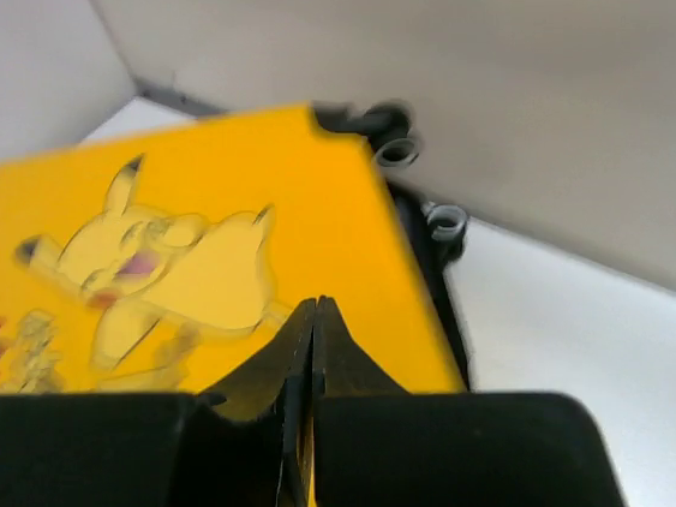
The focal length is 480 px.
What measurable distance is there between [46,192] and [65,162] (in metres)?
0.04

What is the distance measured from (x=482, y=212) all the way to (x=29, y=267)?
509mm

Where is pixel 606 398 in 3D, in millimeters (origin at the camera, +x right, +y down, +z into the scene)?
(269, 144, 473)

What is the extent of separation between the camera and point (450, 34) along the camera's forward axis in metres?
0.47

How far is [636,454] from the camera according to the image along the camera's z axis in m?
0.44

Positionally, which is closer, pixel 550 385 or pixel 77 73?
pixel 550 385

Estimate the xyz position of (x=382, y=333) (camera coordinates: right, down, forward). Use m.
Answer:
(0.028, 0.050, 0.296)

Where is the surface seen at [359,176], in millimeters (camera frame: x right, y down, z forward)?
(17, -61, 375)

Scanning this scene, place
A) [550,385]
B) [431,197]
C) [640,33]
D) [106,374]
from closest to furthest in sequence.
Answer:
[106,374], [640,33], [550,385], [431,197]

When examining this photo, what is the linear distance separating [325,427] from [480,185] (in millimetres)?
600

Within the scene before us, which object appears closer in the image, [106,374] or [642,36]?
[106,374]

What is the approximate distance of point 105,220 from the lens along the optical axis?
1.191 ft

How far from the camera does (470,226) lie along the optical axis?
612mm

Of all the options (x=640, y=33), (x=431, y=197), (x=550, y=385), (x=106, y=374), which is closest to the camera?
(x=106, y=374)

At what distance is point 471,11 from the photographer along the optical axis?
17.31 inches

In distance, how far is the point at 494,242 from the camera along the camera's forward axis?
0.59 meters

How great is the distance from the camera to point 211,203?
368 mm

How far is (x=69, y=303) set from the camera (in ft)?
1.04

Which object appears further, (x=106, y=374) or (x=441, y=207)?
(x=441, y=207)

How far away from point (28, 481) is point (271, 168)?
36.8 centimetres

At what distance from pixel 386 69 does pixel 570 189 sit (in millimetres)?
248

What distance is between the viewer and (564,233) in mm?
573

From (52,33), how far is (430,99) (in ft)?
1.96
